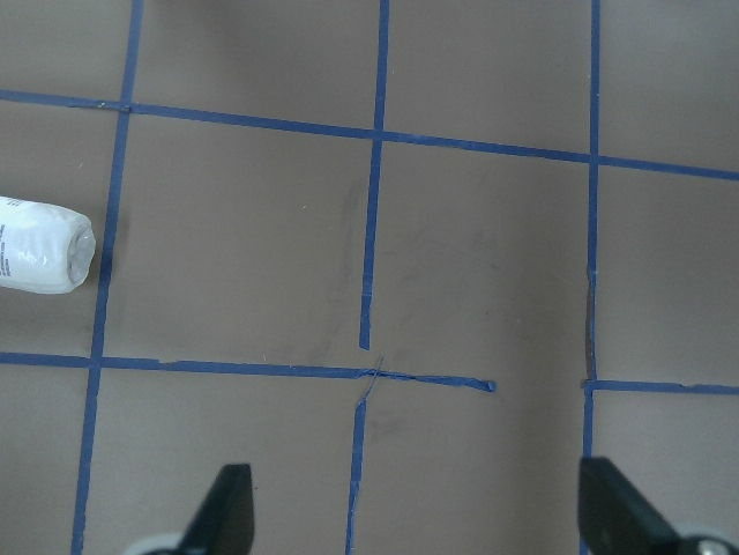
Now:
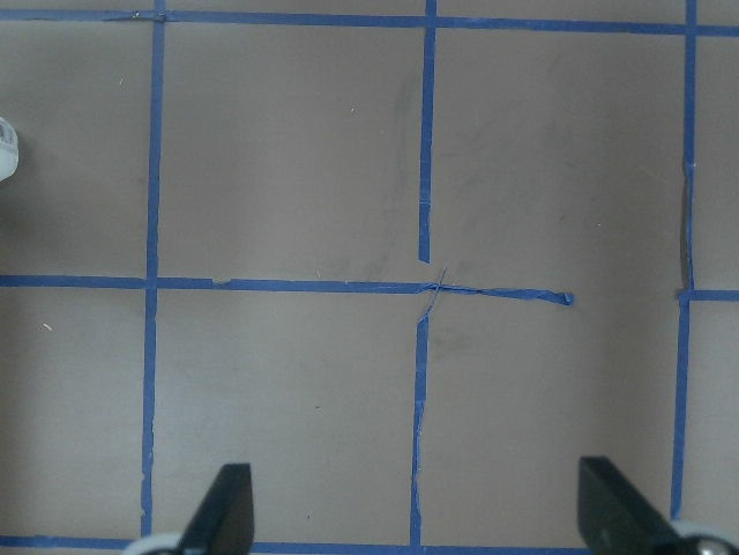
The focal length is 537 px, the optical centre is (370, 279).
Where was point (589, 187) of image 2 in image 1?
[510, 287]
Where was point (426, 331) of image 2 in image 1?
[364, 414]
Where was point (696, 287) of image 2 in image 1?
[599, 378]
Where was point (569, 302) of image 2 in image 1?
[492, 389]
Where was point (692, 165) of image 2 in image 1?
[595, 272]
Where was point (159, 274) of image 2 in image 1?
[105, 354]
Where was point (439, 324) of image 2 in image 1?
[375, 407]
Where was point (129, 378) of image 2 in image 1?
[64, 459]
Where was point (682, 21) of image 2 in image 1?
[587, 151]
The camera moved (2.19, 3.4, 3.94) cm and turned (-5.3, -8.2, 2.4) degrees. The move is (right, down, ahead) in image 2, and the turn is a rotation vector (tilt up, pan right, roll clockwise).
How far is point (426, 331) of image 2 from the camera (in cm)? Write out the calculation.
In image 1: (364, 414)
Lens distortion: small
Without the rotation = (364, 414) rotated by (5.3, 8.2, -2.4) degrees = (445, 362)
Shift in y = 362 − 331 = 31 px
Pixels from centre = 362 − 279 = 83 px
Depth = (focal length × move down − pixels from centre × move ahead) ÷ shift = (537 × 3.4 − 83 × 3.94) ÷ 31 = (1825.8 − 327.02) ÷ 31 = 1498.78 ÷ 31 = 48.3 cm
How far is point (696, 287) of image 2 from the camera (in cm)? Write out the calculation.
In image 1: (599, 378)
Lens distortion: small
Without the rotation = (599, 378) rotated by (5.3, 8.2, -2.4) degrees = (696, 321)
Shift in y = 321 − 287 = 34 px
Pixels from centre = 321 − 279 = 42 px
Depth = (focal length × move down − pixels from centre × move ahead) ÷ shift = (537 × 3.4 − 42 × 3.94) ÷ 34 = (1825.8 − 165.48) ÷ 34 = 1660.32 ÷ 34 = 48.8 cm
